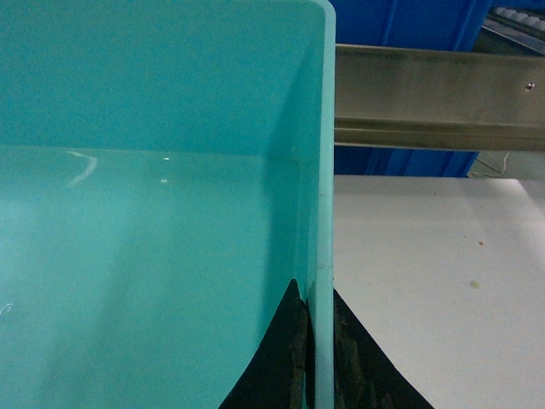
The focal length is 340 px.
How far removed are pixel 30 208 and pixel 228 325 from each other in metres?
0.135

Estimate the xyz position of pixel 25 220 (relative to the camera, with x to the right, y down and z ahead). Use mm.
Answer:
(-147, 5, 193)

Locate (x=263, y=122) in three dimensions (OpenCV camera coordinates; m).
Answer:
(-0.011, -0.049, 0.190)

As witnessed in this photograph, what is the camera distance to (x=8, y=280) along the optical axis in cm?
17.8

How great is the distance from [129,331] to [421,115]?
319 millimetres

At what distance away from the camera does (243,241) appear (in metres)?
0.190

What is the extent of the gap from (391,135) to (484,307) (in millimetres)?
196

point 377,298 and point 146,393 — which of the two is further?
point 377,298

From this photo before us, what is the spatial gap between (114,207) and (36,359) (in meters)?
0.084

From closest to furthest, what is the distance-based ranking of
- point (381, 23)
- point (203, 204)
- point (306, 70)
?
point (306, 70), point (203, 204), point (381, 23)

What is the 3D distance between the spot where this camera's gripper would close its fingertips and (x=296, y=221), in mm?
94

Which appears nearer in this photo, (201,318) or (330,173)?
(330,173)

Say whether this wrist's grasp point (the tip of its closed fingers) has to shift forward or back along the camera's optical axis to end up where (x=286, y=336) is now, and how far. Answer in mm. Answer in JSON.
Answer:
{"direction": "back", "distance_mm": 27}

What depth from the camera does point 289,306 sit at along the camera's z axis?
82 millimetres

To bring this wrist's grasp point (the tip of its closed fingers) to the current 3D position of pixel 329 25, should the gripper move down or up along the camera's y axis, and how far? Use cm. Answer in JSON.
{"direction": "up", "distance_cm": 9.0}

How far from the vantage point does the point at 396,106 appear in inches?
13.20

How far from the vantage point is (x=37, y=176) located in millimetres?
204

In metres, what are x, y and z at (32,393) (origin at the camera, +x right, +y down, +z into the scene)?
(-0.115, 0.084, 0.156)

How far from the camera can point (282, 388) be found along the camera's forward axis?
0.062m

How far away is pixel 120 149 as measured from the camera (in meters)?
0.213

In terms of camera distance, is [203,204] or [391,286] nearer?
[203,204]

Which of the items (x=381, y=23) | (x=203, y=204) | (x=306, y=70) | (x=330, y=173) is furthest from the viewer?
(x=381, y=23)

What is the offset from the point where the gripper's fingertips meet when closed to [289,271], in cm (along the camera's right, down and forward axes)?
(-0.6, 0.9, 8.1)

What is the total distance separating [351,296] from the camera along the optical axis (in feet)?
1.103

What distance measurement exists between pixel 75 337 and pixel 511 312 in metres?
0.373

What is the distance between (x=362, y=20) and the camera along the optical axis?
0.965 feet

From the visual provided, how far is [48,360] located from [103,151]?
0.120 metres
